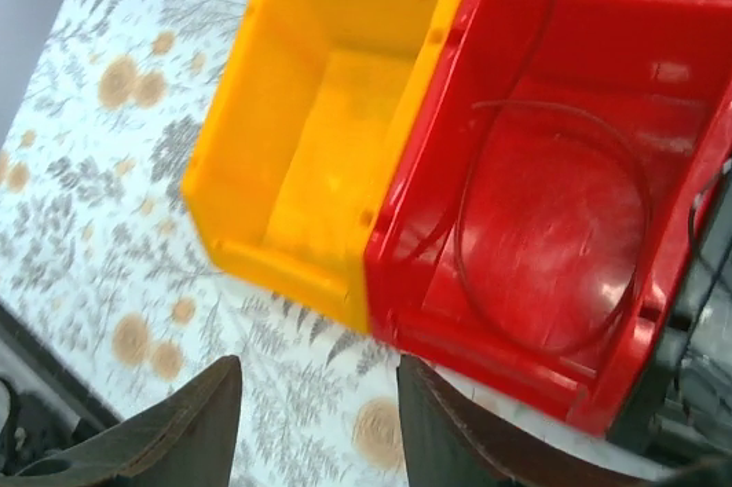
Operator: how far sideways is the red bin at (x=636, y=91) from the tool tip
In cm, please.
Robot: right by 15.5 centimetres
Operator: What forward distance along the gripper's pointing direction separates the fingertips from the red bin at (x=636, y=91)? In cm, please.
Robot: ~16.8 centimetres
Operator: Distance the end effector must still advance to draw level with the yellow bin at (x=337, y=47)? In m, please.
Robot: ~0.271 metres
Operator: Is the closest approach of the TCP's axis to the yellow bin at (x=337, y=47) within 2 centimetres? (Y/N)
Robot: N
